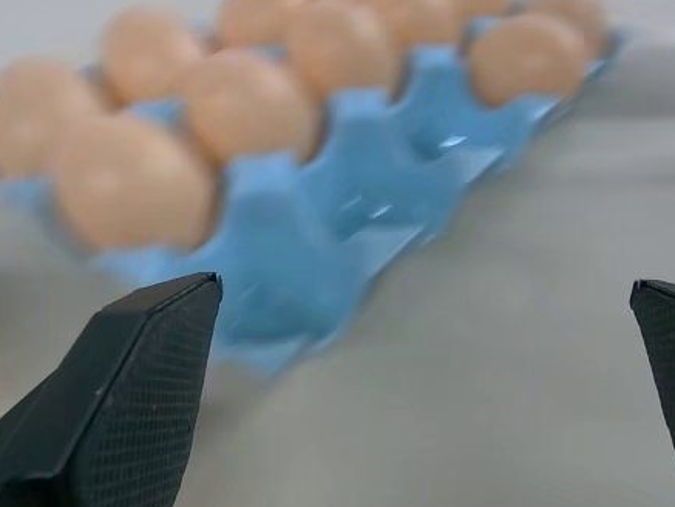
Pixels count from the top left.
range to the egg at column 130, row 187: 0.165 m
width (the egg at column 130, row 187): 0.049 m
